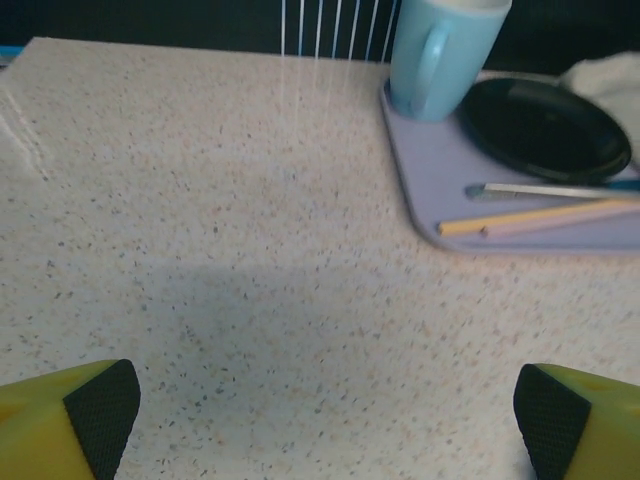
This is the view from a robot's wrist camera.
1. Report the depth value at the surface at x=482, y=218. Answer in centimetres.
29.4 cm
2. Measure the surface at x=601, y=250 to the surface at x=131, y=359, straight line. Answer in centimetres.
32.3 cm
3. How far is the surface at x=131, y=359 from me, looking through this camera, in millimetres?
213 mm
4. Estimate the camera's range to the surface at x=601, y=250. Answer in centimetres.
28.2 cm
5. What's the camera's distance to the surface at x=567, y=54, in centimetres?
43.6 cm
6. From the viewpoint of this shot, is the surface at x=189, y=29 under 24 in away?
Yes
